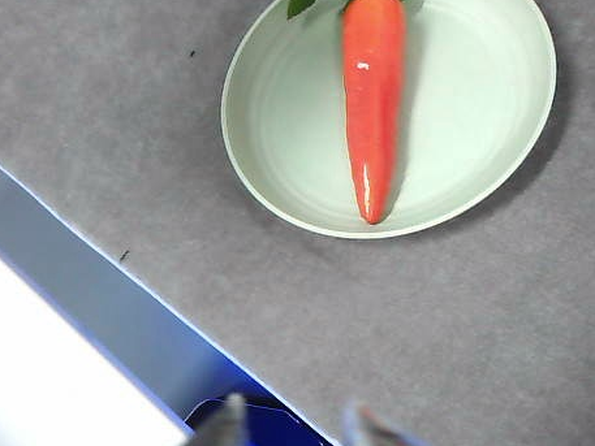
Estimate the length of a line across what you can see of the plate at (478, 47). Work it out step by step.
Actual size ≈ 19.2 cm
Edges: (221, 115), (547, 115)
Apparent size = 547 - 221 = 326 px
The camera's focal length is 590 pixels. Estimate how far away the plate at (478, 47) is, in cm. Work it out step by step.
Depth = focal length · actual size / apparent size = 590 · 19.2 / 326 = 34.7 cm
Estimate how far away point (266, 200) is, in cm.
35.5
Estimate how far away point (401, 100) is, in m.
0.368
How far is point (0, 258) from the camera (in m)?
0.427
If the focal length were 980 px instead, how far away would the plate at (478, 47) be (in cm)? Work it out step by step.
Depth = focal length · actual size / apparent size = 980 · 19.2 / 326 = 57.7 cm
